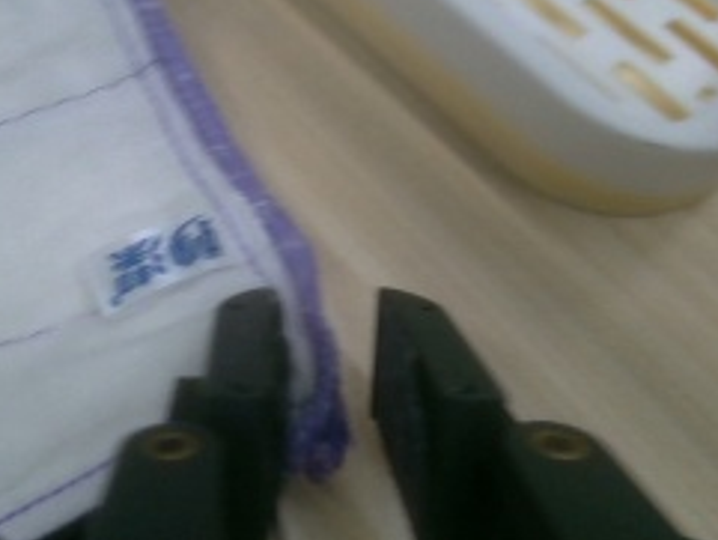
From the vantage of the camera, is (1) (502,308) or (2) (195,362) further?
(1) (502,308)

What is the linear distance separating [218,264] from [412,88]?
0.227ft

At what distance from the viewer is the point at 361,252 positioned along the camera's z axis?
0.134 meters

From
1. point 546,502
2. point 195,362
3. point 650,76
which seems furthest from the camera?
point 650,76

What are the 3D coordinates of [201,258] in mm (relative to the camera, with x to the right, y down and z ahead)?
(-27, -2, 109)

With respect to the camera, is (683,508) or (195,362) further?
(683,508)

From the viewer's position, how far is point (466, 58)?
0.134m

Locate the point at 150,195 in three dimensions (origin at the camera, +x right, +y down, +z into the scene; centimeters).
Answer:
(-4.3, -1.5, 13.0)

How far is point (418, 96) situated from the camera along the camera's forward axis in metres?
0.150

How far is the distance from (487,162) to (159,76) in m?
0.075

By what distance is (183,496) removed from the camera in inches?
2.28

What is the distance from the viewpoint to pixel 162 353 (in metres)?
0.098

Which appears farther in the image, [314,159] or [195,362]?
[314,159]

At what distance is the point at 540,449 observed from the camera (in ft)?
0.232

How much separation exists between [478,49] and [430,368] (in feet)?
0.249

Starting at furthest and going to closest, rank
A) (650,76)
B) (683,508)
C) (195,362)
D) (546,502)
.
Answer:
(650,76), (683,508), (195,362), (546,502)

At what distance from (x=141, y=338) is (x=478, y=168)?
0.266ft

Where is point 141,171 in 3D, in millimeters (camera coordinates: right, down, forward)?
(-46, -21, 132)

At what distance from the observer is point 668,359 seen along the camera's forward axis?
135 millimetres

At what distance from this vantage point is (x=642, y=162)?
12.7 centimetres

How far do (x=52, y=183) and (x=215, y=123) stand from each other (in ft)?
0.121

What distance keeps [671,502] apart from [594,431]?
0.018m

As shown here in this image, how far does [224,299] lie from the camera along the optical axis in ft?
0.339
